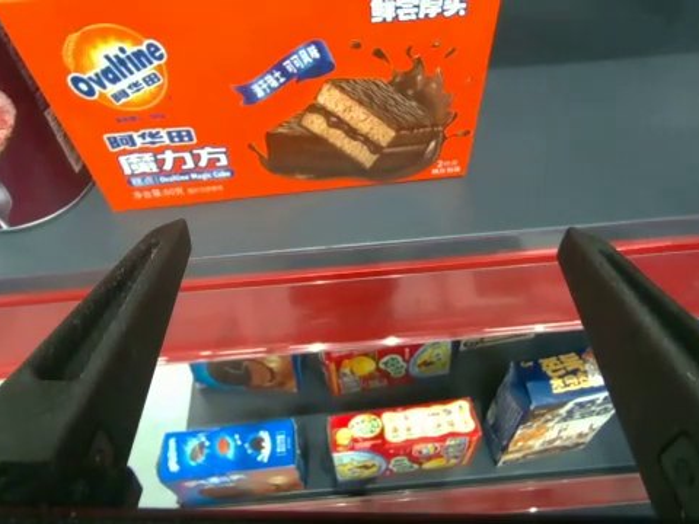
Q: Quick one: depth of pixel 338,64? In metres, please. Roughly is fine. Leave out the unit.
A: 0.18
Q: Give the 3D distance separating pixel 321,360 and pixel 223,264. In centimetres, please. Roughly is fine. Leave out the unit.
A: 35
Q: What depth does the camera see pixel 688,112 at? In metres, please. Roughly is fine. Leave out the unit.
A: 0.26
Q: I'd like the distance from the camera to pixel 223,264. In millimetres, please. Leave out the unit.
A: 200
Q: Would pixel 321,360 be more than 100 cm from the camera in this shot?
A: nope
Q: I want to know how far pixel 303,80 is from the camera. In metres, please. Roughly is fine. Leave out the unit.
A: 0.18
